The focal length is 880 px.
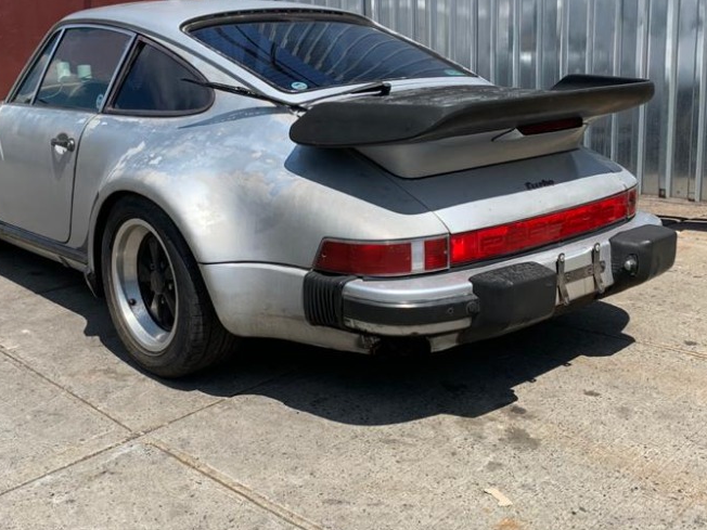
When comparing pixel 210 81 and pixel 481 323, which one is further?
pixel 210 81

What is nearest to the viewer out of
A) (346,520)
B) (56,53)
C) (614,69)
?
(346,520)

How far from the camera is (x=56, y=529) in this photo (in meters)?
2.62

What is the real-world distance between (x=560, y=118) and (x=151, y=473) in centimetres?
194

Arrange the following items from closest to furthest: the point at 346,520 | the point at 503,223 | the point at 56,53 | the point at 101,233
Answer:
the point at 346,520
the point at 503,223
the point at 101,233
the point at 56,53

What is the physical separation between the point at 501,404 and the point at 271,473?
990 millimetres

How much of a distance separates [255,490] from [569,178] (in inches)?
67.7

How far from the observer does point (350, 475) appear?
9.60ft

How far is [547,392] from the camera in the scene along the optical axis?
356 centimetres

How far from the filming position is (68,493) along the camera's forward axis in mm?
2818

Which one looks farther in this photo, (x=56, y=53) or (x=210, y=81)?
(x=56, y=53)

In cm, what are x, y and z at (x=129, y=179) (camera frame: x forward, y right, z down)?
(351, -91, -35)

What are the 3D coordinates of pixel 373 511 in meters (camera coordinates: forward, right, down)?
(2.72, 0.06, 0.74)

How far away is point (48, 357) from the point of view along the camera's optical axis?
3.97m

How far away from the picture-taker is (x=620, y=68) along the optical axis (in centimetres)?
643

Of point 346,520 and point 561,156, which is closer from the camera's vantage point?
point 346,520

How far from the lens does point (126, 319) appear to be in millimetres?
3789

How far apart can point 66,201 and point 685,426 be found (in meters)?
2.83

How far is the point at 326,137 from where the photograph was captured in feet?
9.73

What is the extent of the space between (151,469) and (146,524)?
12.9 inches

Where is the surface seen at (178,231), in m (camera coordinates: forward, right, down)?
(3.36, -0.68, -0.13)

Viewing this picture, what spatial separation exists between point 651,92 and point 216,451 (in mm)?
2272

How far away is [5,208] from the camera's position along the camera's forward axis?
4.70 m
